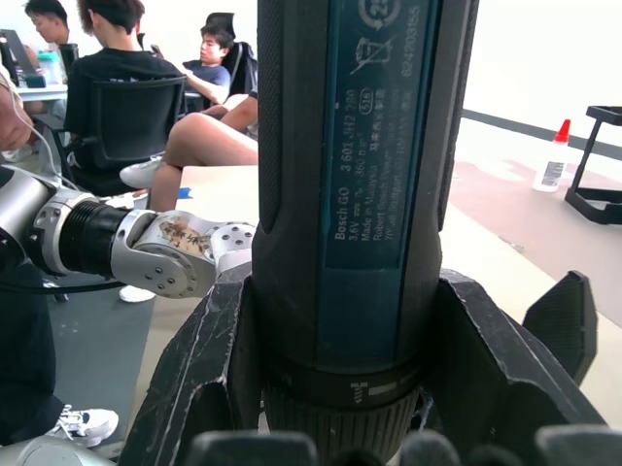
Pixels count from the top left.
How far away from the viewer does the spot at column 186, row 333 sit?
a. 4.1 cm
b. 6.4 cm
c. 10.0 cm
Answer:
b. 6.4 cm
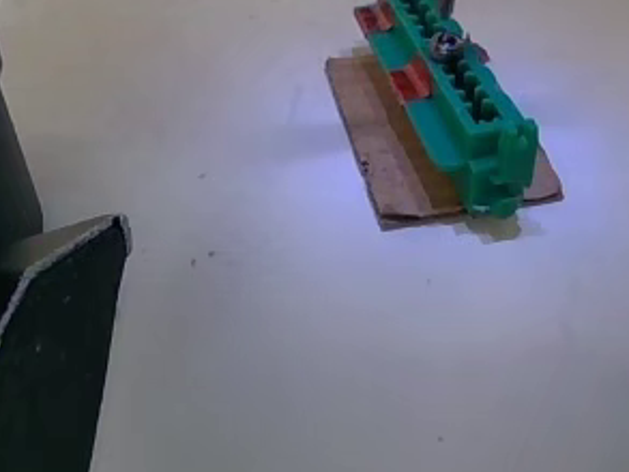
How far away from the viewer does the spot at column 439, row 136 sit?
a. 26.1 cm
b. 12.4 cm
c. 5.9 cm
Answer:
b. 12.4 cm
